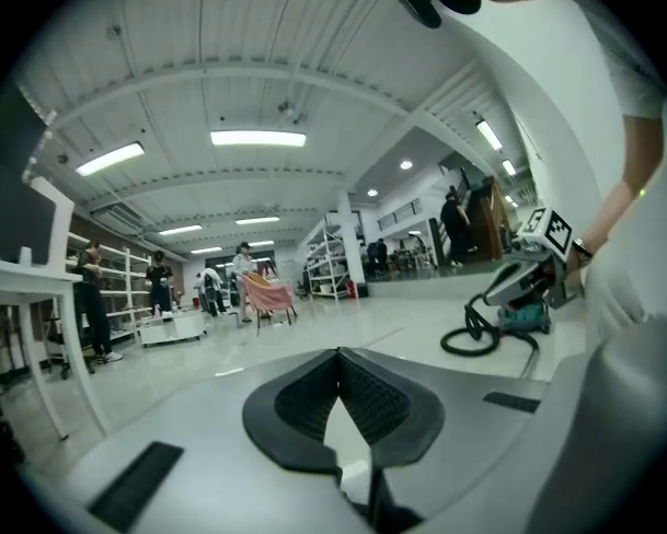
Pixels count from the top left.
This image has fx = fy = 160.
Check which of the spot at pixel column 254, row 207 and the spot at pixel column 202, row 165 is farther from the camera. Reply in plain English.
Of the spot at pixel column 254, row 207 and the spot at pixel column 202, row 165, the one with the larger depth is the spot at pixel column 254, row 207.
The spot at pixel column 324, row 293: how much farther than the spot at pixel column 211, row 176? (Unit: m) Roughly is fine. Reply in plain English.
Along the viewing axis, the spot at pixel column 324, row 293 lies beyond the spot at pixel column 211, row 176 by 2.0 m.
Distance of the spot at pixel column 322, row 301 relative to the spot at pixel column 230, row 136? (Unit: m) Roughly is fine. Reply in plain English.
The straight-line distance between the spot at pixel column 230, row 136 and the spot at pixel column 322, row 301 is 3.7 m.
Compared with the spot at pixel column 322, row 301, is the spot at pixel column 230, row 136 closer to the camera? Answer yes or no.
yes
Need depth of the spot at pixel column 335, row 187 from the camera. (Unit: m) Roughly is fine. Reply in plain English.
The camera's distance to the spot at pixel column 335, row 187 comes out to 3.9 m.
